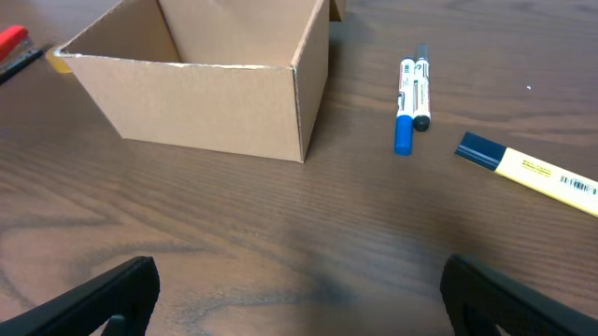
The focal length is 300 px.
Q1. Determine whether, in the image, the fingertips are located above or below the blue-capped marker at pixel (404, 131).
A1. Below.

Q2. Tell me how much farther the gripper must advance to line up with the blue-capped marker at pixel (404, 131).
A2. 18.8 cm.

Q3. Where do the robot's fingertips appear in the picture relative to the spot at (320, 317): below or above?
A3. Above.

